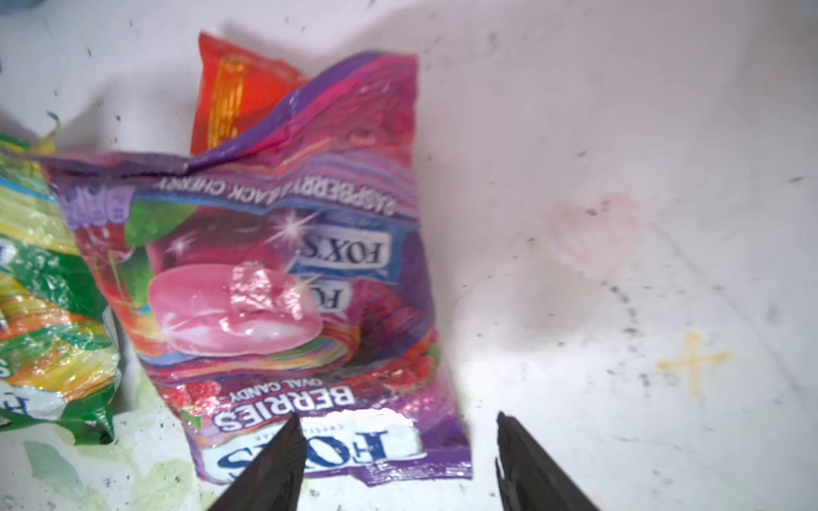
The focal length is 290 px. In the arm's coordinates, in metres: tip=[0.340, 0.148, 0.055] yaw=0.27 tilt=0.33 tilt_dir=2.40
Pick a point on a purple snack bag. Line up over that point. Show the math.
Purple snack bag: at (251, 249)
Where the gripper would land: (405, 403)
Gap right in the picture ≈ -0.041 m
Gap up in the picture ≈ 0.058 m
Picture right, in the arm's axes = (cos(yaw), sin(yaw)) = (cos(0.27), sin(0.27)) = (0.964, 0.267)
Picture up, in the arm's axes = (-sin(yaw), cos(yaw)) = (-0.267, 0.964)
Move = gap right * picture right + gap up * picture up = -0.041 * (0.964, 0.267) + 0.058 * (-0.267, 0.964) = (-0.055, 0.045) m
New position = tip + move = (0.340, 0.148) + (-0.055, 0.045) = (0.285, 0.193) m
Distance to move = sqrt((-0.055)^2 + 0.045^2) = 0.071 m
Already lined up (within 0.02 m)? 0.071 >= 0.02, so no
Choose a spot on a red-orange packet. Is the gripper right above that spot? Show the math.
Red-orange packet: at (245, 82)
Where the gripper would land: (405, 403)
Gap right in the picture ≈ -0.064 m
Gap up in the picture ≈ 0.114 m
Picture right, in the arm's axes = (cos(yaw), sin(yaw)) = (cos(0.27), sin(0.27)) = (0.964, 0.267)
Picture up, in the arm's axes = (-sin(yaw), cos(yaw)) = (-0.267, 0.964)
Move = gap right * picture right + gap up * picture up = -0.064 * (0.964, 0.267) + 0.114 * (-0.267, 0.964) = (-0.092, 0.093) m
New position = tip + move = (0.340, 0.148) + (-0.092, 0.093) = (0.248, 0.241) m
Distance to move = sqrt((-0.092)^2 + 0.093^2) = 0.131 m
Lined up (within 0.02 m)? 0.131 >= 0.02, so no
